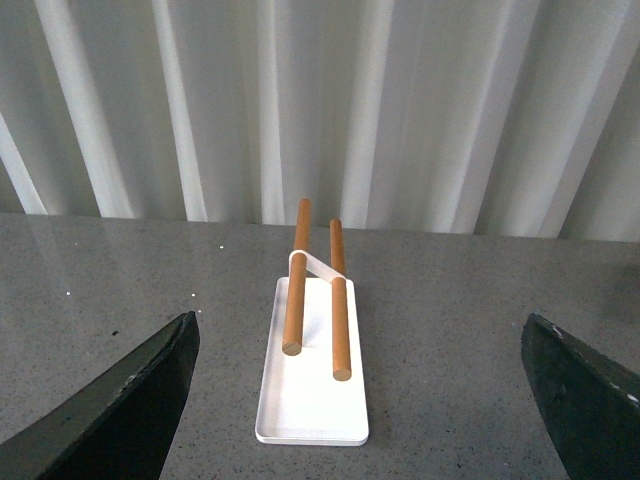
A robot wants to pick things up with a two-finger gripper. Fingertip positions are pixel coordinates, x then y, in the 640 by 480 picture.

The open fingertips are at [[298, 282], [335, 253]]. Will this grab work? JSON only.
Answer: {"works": false, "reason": "too_narrow"}

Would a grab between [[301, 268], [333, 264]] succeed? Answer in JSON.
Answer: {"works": false, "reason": "too_narrow"}

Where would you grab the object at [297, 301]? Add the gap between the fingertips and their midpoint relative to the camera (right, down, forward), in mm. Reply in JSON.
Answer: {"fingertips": [[285, 264], [350, 269]], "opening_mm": 68, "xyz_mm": [-2, 22, 420]}

